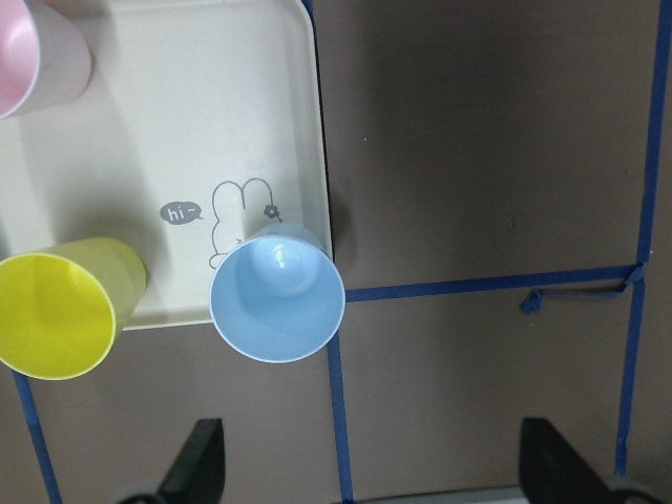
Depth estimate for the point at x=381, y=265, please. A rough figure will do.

Around 35 centimetres.

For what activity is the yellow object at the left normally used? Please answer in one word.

Drinking

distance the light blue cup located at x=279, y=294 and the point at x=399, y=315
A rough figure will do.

Around 9 centimetres.

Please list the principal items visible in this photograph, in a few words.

Three cups, a tray, tape strips, gripper fingers

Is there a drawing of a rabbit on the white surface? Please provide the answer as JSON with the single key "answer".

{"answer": "yes"}

